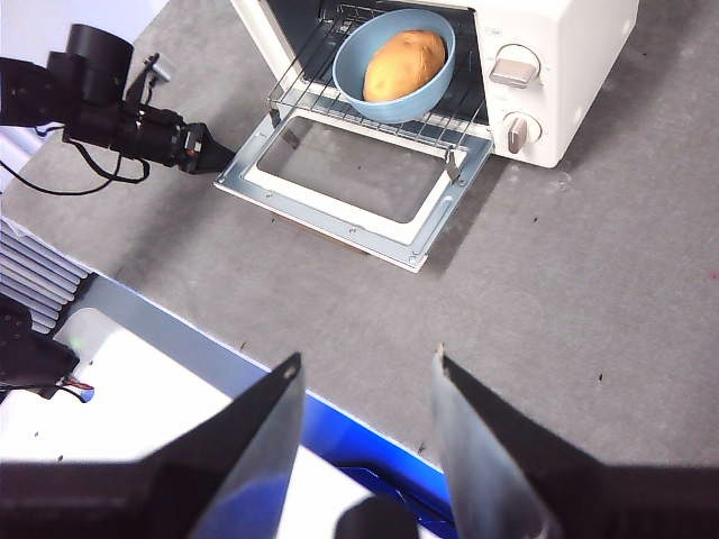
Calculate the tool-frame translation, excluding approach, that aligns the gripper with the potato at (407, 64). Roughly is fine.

1 inch to the right, 3 inches up

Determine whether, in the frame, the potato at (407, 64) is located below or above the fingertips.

above

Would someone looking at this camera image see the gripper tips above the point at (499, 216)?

no

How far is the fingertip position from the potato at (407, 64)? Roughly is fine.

15 inches

